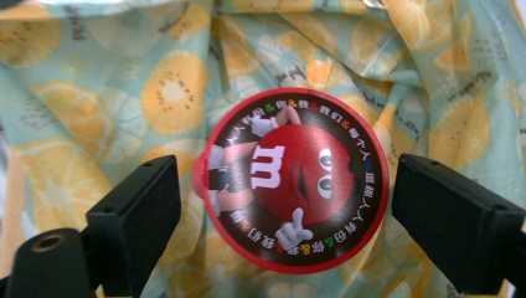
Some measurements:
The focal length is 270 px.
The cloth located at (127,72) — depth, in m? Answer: Approx. 0.156 m
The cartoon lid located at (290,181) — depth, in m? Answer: Approx. 0.087 m
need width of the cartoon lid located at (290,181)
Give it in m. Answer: Approx. 0.062 m
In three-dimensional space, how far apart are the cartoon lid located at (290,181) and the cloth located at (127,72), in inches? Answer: Approx. 4.9 in
